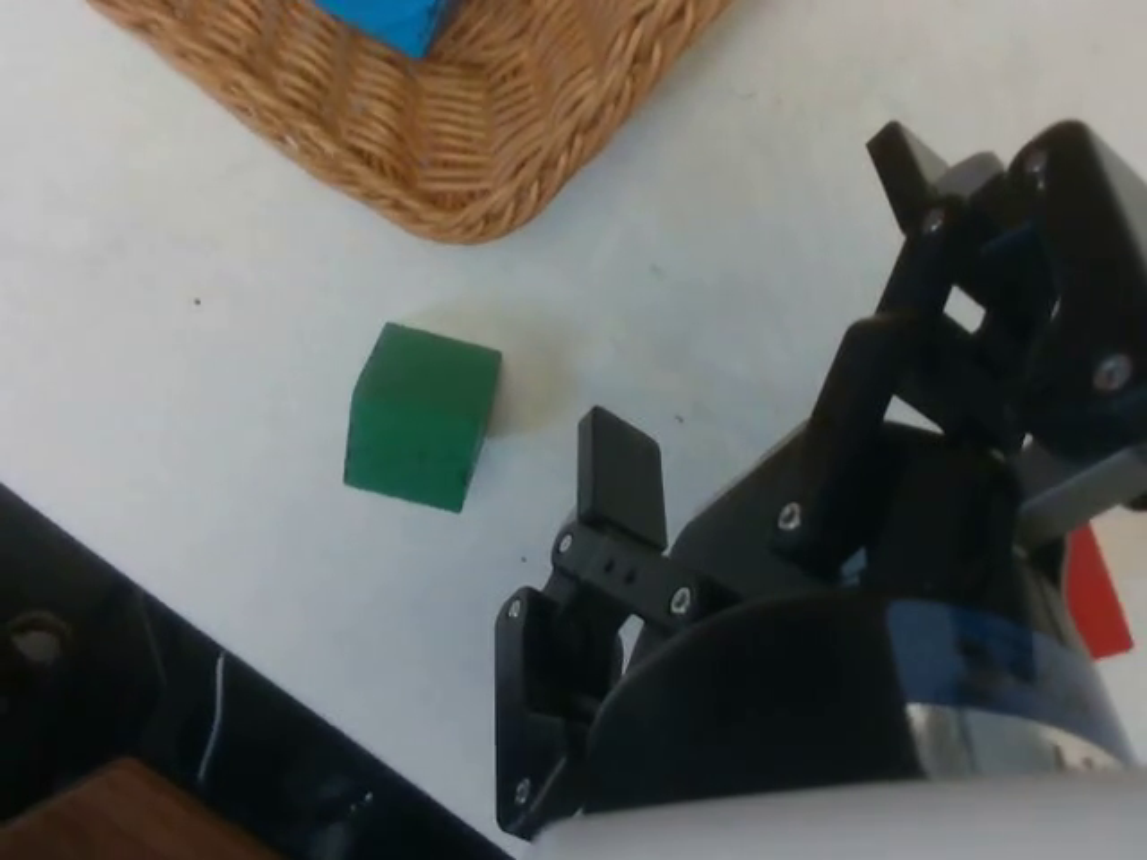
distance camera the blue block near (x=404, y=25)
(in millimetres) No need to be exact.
299 millimetres
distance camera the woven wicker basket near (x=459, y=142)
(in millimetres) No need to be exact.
355 millimetres
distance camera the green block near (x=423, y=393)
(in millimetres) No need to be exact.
414 millimetres
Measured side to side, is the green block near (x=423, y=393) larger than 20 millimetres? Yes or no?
yes
